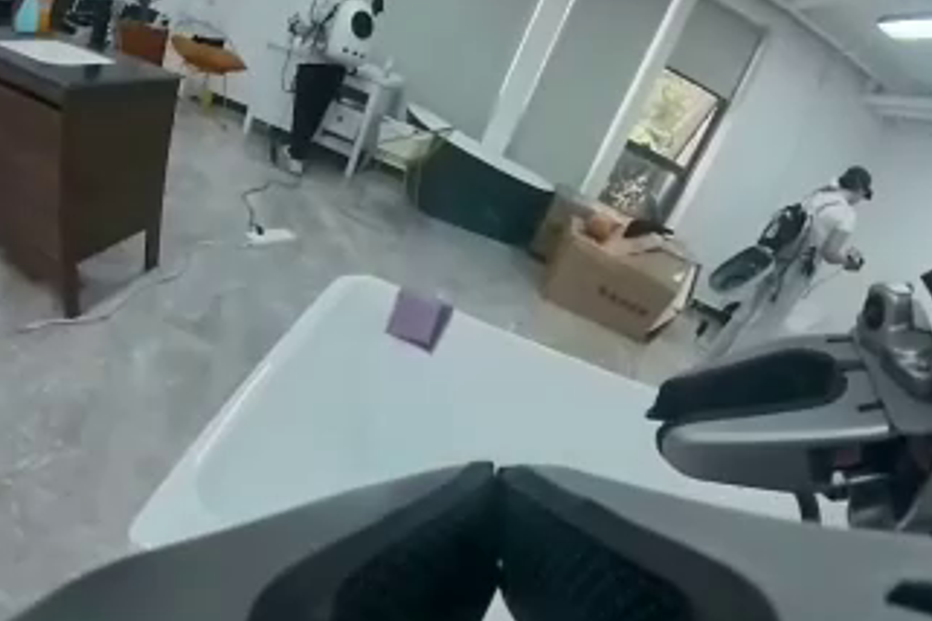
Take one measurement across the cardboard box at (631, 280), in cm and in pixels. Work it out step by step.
Physical size ≈ 90.1 cm
Endpoints: (560, 249), (685, 304)
Size in pixels = √((685 − 560)² + (304 − 249)²) = 137 px
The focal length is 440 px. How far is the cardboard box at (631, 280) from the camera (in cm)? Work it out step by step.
Depth = focal length × physical size / size in pixels = 440 × 90.1 / 137 = 289.4 cm
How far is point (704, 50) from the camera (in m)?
3.607
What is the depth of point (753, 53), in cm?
357.0
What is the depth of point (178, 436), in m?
1.018
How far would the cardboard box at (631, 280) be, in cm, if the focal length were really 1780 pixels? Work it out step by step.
Depth = focal length × physical size / size in pixels = 1780 × 90.1 / 137 = 1170.6 cm
